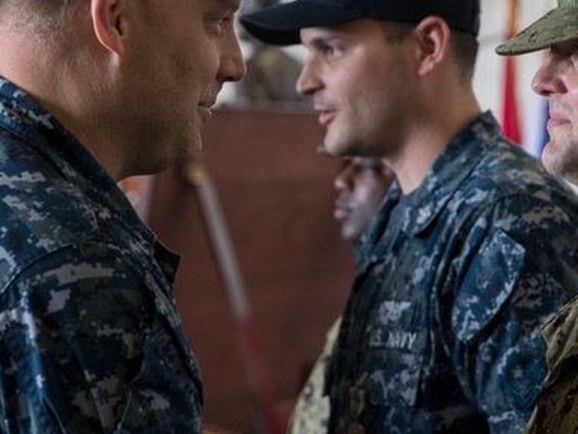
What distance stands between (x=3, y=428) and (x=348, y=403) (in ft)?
3.95

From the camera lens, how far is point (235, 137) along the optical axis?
649 cm

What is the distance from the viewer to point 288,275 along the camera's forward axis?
6.70 metres

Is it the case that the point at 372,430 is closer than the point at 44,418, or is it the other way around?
the point at 44,418

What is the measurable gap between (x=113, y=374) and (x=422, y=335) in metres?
1.07

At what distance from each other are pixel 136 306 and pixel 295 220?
5.27 metres

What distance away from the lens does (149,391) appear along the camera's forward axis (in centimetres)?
145

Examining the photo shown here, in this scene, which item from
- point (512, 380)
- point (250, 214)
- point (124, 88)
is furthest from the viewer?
point (250, 214)

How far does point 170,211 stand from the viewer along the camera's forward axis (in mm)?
6343

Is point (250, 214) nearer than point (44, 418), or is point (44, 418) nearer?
point (44, 418)

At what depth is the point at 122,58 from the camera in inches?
66.2

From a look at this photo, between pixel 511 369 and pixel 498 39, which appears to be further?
pixel 498 39

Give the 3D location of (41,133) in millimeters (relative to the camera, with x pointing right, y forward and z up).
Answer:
(-284, 1640, 95)

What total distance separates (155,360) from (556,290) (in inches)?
38.8

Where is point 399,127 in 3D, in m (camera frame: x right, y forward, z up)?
(0.22, 2.75, 0.18)

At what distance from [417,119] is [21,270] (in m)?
1.43

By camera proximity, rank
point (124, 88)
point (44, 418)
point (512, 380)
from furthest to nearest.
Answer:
point (512, 380), point (124, 88), point (44, 418)

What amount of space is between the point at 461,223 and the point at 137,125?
87cm

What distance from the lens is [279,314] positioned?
667 centimetres

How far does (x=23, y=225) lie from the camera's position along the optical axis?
1.48 m

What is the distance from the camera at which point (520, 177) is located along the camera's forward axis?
2.45 m

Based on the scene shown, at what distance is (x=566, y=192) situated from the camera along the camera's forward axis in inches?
94.8

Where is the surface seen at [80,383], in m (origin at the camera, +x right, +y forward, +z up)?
(-0.21, 1.41, -0.17)
